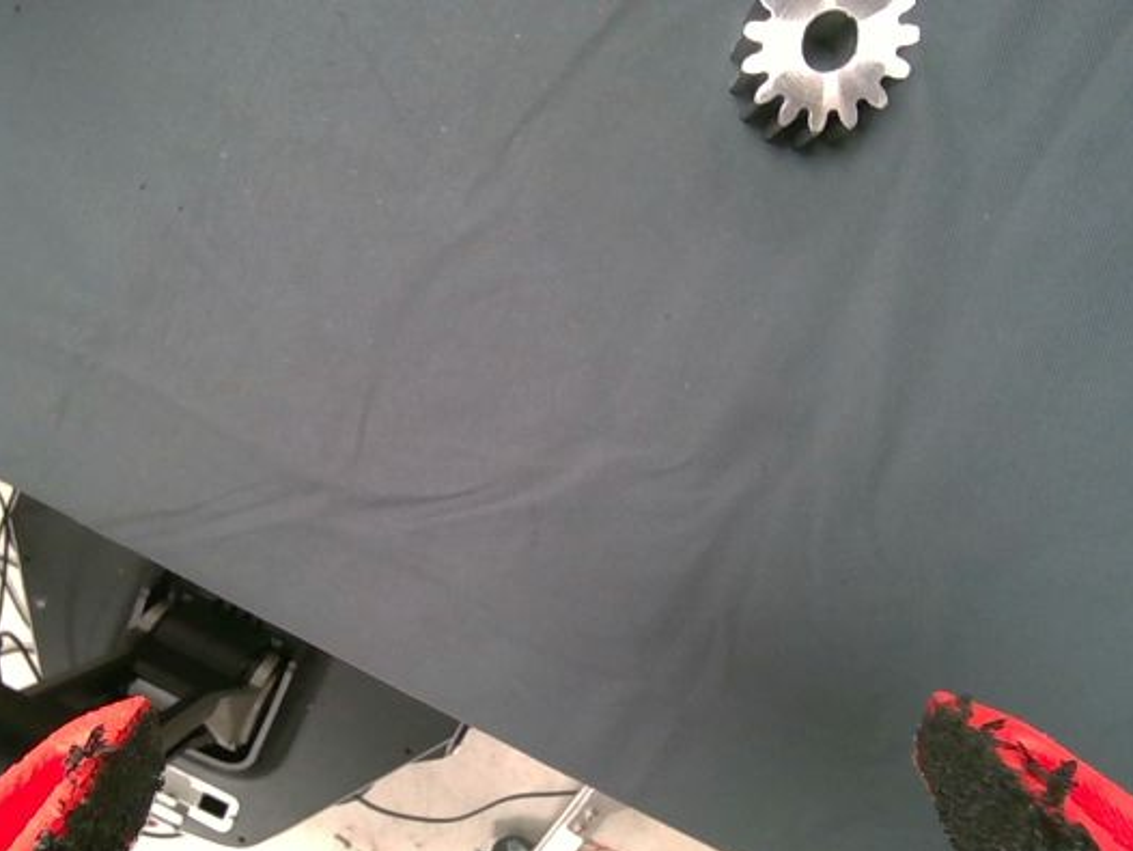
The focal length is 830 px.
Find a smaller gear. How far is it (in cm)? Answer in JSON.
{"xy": [817, 59], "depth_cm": 25.8}
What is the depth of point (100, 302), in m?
0.33
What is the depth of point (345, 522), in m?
0.34
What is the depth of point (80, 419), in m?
0.34
